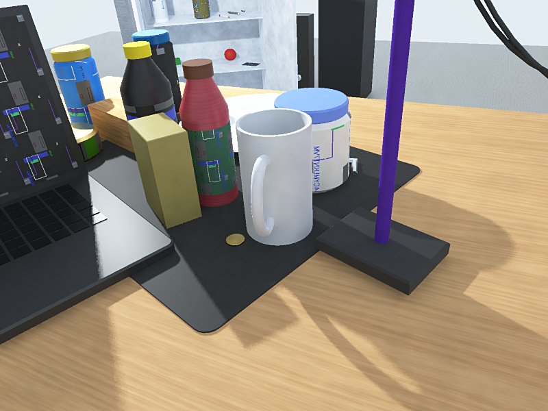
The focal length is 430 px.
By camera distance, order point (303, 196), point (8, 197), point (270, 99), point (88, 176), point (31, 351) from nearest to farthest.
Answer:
1. point (31, 351)
2. point (303, 196)
3. point (8, 197)
4. point (88, 176)
5. point (270, 99)

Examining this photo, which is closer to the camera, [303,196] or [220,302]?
[220,302]

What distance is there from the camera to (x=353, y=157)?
0.571m

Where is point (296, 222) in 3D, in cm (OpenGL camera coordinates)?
(2.1, -1.7, -41.0)

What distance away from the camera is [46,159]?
51.2 centimetres

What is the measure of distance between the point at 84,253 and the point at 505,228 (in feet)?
1.337

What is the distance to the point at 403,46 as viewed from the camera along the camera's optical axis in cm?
29.7

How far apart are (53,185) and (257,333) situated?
0.343 meters

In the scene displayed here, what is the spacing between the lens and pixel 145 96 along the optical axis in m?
0.498

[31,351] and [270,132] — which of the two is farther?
[270,132]

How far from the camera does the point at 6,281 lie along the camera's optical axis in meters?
0.377

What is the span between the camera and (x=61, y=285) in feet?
1.209

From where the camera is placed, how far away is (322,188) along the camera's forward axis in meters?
0.489

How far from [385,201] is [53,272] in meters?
0.298

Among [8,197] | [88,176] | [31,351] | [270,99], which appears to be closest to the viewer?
[31,351]

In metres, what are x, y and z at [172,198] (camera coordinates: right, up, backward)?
(-0.103, 0.007, -0.440)

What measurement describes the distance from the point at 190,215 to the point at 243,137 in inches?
5.08

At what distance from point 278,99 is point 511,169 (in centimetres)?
29.6

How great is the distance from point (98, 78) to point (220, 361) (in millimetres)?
543

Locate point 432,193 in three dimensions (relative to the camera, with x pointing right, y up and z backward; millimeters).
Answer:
(179, 14, -487)

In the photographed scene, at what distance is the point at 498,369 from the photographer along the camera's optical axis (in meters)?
0.292

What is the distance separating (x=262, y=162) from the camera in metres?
0.354
